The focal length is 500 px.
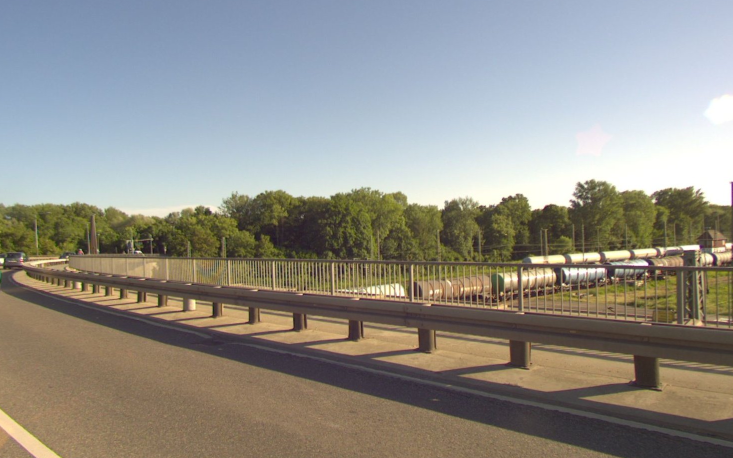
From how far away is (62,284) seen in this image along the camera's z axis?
1961 cm

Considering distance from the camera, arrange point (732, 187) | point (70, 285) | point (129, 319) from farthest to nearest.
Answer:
point (732, 187), point (70, 285), point (129, 319)

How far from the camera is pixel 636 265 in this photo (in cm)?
759

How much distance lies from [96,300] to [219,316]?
5841 millimetres

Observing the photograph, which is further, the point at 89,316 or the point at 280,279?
the point at 280,279

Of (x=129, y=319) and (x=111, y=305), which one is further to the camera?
(x=111, y=305)

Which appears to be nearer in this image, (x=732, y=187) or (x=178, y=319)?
(x=178, y=319)

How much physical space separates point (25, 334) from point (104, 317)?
2.28 meters

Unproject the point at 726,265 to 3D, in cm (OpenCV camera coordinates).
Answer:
(484, 48, 689)

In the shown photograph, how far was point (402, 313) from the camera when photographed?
6708 mm

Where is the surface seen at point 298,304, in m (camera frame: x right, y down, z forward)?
(-1.11, 1.18, 8.00)

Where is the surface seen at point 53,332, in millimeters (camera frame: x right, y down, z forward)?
(-5677, 1813, 8793)

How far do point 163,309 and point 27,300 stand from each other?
670 cm

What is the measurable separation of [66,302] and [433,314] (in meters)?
12.0

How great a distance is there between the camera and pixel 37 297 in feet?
52.3

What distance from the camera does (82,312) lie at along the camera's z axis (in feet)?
39.4

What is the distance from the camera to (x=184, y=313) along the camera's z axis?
10.7 meters

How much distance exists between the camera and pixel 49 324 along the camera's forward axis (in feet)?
31.9

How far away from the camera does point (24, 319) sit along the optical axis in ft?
34.3

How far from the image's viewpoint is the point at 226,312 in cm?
1035

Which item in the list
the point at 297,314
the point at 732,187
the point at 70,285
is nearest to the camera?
the point at 297,314

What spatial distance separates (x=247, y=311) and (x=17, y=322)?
4.67 metres

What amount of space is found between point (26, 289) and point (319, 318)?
51.6ft
